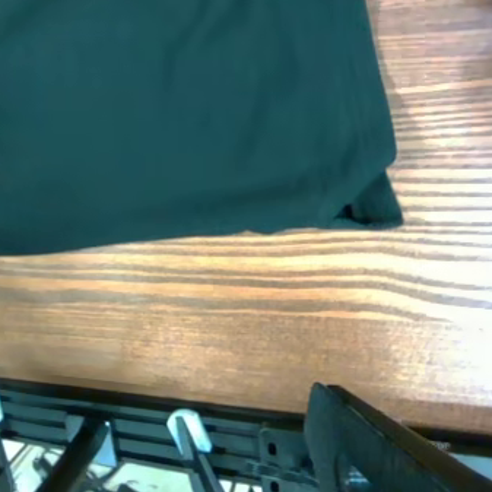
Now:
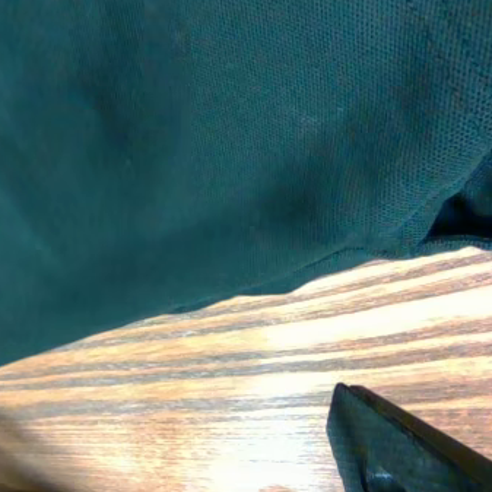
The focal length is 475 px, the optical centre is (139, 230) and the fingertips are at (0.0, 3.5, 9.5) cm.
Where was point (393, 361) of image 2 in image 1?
[300, 286]
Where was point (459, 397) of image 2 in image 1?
[323, 310]
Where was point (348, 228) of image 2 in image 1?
[309, 207]
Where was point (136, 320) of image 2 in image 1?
[178, 237]
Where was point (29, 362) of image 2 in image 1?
[79, 258]
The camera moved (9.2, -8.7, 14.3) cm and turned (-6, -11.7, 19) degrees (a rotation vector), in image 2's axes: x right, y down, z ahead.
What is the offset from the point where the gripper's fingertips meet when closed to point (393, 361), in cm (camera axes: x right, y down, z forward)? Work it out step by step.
Same point in image 1: (300, 286)
Lens distortion: small
Without the rotation = (300, 286) rotated by (6, 11.7, -19) degrees = (418, 162)
Disparity in y = 162 - 361 = -199 px
Pixels from centre = 162 - 230 = -68 px
Depth = (focal length * move down - pixels from centre * move ahead) / disparity = (475 * (-8.7) - (-68) * 14.3) / (-199) = (-4132.5 - (-972.4)) / (-199) = -3160.1 / (-199) = 15.9 cm
Right of the camera = (x - centre x) * depth / focal length = (393 - 139) * 15.9 / 475 = 8.5 cm
Down from the camera = (y - centre y) * depth / focal length = (361 - 230) * 15.9 / 475 = 4.4 cm
From the fingertips = (right, down, depth) - fingertips = (8.5, 4.4, 15.9) - (0.0, 3.5, 9.5) = (8.5, 0.9, 6.4) cm
If I closed now, would that point be between the fingertips? no
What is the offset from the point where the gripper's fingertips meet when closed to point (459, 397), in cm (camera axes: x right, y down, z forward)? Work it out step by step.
Same point in image 1: (323, 310)
Lens distortion: small
Without the rotation = (323, 310) rotated by (6, 11.7, -19) degrees = (453, 178)
Disparity in y = 178 - 397 = -219 px
Pixels from centre = 178 - 230 = -52 px
Depth = (focal length * move down - pixels from centre * move ahead) / disparity = (475 * (-8.7) - (-52) * 14.3) / (-219) = (-4132.5 - (-743.6)) / (-219) = -3388.9 / (-219) = 15.5 cm
Right of the camera: about 10.6 cm
Down from the camera: about 5.5 cm
From the fingertips = (right, down, depth) - fingertips = (10.6, 5.5, 15.5) - (0.0, 3.5, 9.5) = (10.6, 2.0, 6.0) cm
If I closed now, would that point be between the fingertips? no
